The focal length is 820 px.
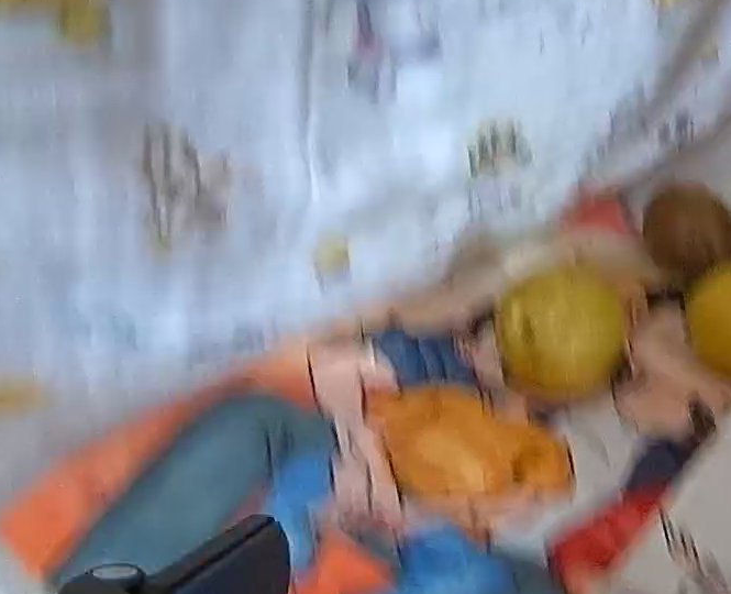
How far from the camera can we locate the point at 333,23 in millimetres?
220

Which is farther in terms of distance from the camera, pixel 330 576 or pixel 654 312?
pixel 654 312

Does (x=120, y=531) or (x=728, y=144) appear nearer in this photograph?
(x=120, y=531)

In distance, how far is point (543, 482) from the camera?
28.1 centimetres

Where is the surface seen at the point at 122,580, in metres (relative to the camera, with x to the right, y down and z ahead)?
(-0.033, 0.036, 0.098)

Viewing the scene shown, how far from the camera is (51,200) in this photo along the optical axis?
0.617ft

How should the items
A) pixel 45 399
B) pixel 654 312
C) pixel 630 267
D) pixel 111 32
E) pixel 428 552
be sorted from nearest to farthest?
pixel 111 32, pixel 45 399, pixel 428 552, pixel 654 312, pixel 630 267

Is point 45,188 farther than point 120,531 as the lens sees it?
No

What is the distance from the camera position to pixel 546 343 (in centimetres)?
29.8

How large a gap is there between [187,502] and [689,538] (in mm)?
168

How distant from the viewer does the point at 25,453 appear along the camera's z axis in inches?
9.58

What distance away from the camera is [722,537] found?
0.838 ft

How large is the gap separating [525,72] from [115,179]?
16.0 centimetres

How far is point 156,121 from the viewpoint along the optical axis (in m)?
0.198

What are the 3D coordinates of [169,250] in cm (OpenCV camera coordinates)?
(-5.4, -1.3, 21.8)

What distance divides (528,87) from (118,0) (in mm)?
168

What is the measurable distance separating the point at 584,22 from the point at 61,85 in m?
0.205

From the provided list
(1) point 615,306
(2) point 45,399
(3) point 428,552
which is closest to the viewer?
(2) point 45,399

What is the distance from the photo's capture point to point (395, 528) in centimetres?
25.1

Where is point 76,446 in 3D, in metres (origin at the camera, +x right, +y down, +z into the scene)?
(-0.097, 0.047, 0.256)

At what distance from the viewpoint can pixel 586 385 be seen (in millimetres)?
311

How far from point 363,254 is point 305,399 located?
6.2 cm
